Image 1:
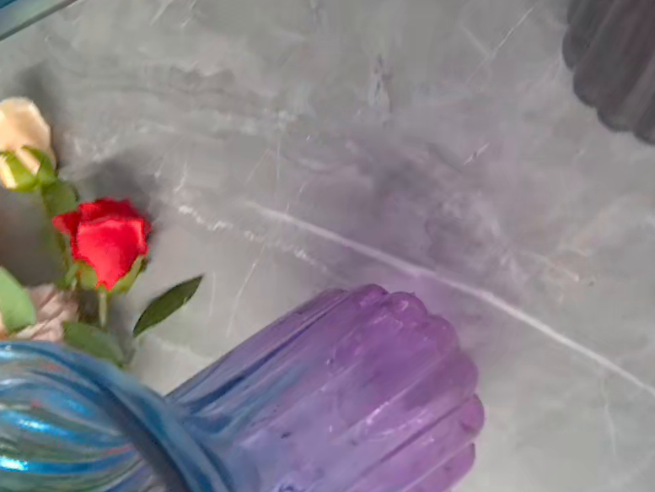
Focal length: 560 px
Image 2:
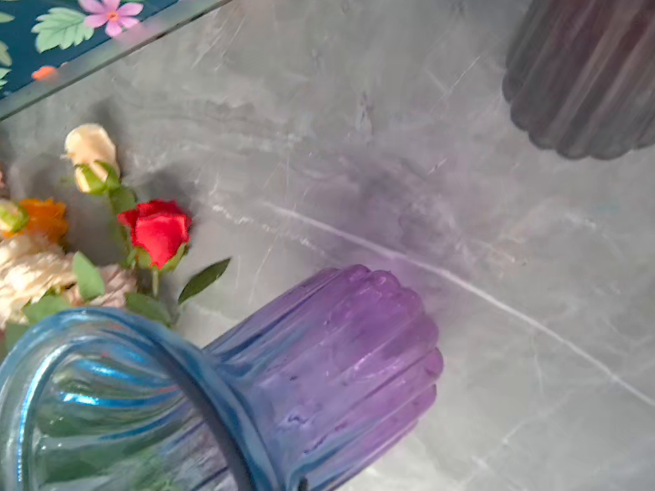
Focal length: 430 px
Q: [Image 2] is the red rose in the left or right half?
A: left
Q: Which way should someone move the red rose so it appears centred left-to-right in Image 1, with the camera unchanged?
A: right
